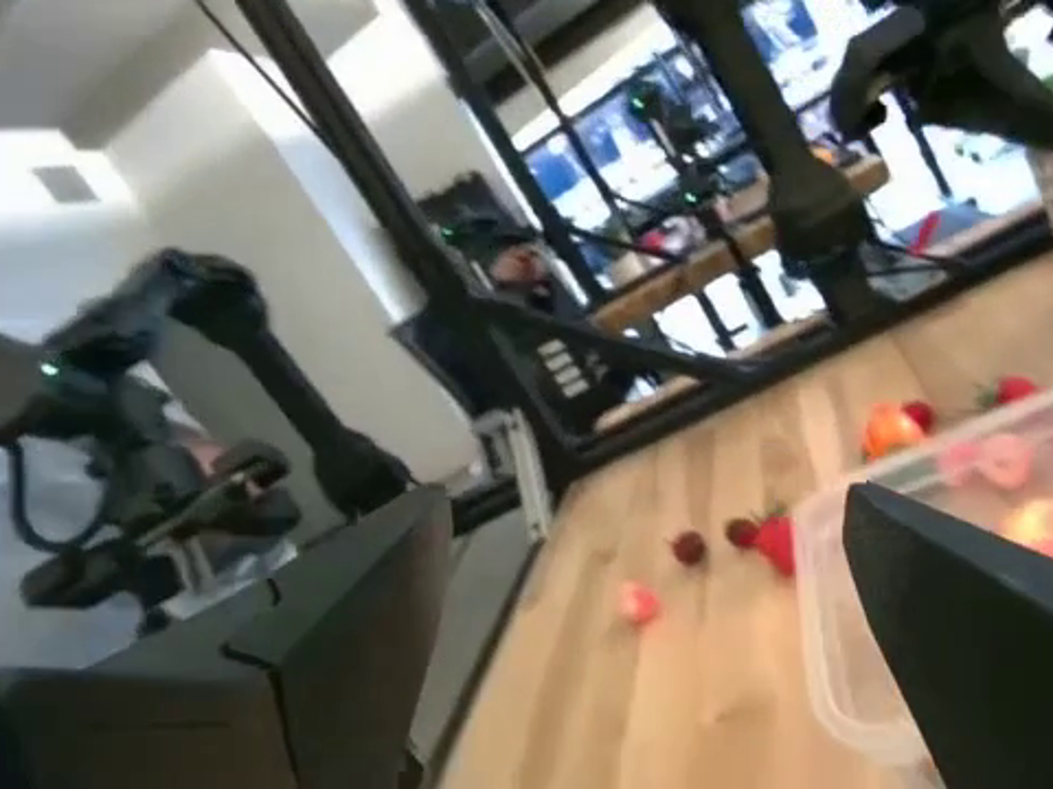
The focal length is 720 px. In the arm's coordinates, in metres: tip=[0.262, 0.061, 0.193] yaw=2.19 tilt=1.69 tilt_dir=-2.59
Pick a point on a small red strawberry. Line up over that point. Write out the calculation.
Small red strawberry: pixel (918, 408)
Spot straight below the gripper: below the image
Gap right in the image: about 0.142 m
Gap up in the image: about 0.384 m
Image right, in the arm's axes = (cos(yaw), sin(yaw)) = (cos(2.19), sin(2.19)) = (-0.580, 0.814)
Image up, in the arm's axes = (-sin(yaw), cos(yaw)) = (-0.814, -0.580)
Move = gap right * image right + gap up * image up = 0.142 * (-0.580, 0.814) + 0.384 * (-0.814, -0.580) = (-0.395, -0.107) m
New position = tip + move = (0.262, 0.061) + (-0.395, -0.107) = (-0.133, -0.046) m
Distance to move = sqrt((-0.395)^2 + (-0.107)^2) = 0.409 m
Already lined up (within 0.02 m)? 0.409 >= 0.02, so no
